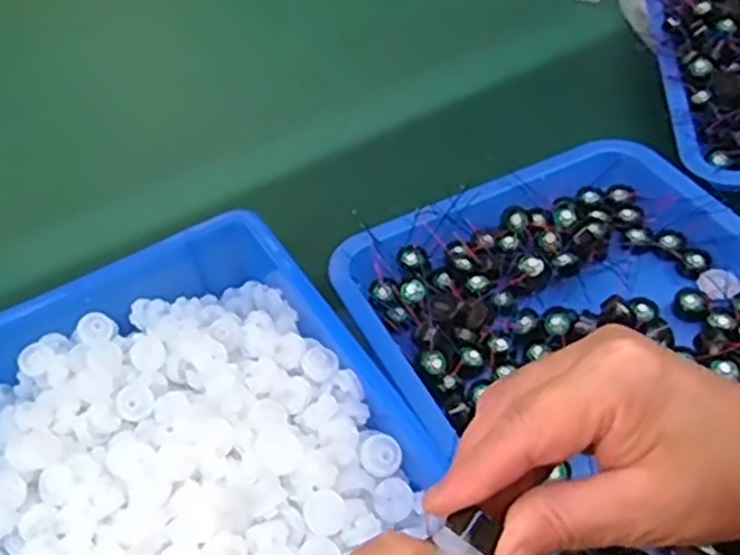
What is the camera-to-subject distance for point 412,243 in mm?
547

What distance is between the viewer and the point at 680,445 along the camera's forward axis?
0.804ft

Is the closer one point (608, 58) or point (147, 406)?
point (147, 406)

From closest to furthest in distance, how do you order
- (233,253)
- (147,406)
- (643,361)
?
(643,361) < (147,406) < (233,253)

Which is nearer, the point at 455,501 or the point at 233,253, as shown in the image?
the point at 455,501

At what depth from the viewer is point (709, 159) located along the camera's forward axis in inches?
23.44

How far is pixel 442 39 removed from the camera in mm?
892

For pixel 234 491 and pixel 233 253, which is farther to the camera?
pixel 233 253

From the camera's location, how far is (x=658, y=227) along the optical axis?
552 mm

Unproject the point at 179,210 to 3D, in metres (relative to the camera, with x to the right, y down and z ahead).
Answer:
(-0.236, -0.083, 0.953)

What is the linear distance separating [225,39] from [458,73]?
0.951 feet

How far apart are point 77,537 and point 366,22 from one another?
0.71 m

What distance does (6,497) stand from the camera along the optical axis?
40.5cm

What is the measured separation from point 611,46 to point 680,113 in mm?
104

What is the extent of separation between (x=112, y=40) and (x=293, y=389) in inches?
25.86

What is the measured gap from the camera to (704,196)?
1.793 feet

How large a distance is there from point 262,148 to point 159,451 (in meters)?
0.60

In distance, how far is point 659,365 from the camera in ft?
0.83

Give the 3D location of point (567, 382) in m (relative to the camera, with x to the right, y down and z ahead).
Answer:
(0.063, 0.034, 0.255)

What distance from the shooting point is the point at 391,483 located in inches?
15.99

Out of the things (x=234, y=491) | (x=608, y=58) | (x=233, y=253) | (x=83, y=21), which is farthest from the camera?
(x=83, y=21)

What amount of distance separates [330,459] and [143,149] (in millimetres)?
651

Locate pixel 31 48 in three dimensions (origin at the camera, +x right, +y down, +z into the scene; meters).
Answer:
(-0.401, -0.271, 0.903)
